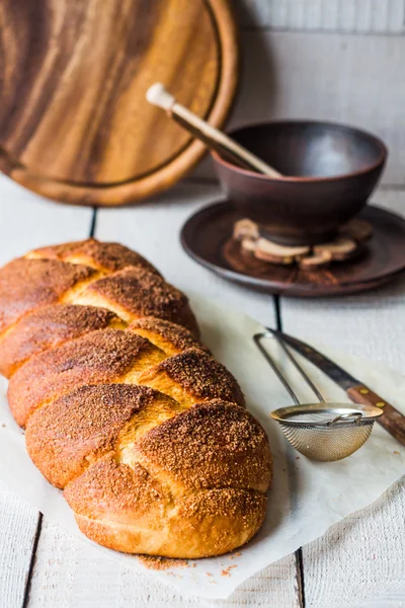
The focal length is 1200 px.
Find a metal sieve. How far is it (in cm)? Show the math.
Position in the image: (319, 418)
Edges: (253, 338), (354, 451)
Apparent span = √((354 - 253)² + (451 - 338)²) = 152 px
Actual span ≈ 9.1 cm
Distance = focal length × actual span / apparent span = 1200 × 9.1 / 152 = 71.8 cm
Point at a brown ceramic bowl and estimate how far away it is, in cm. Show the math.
Position in the image: (308, 177)
Edges: (225, 190), (383, 165)
Apparent span = √((383 - 225)² + (190 - 165)²) = 160 px
Actual span ≈ 12.8 cm
Distance = focal length × actual span / apparent span = 1200 × 12.8 / 160 = 96.0 cm
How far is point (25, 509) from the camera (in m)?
0.720
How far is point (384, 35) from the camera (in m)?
1.124
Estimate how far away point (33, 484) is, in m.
0.722
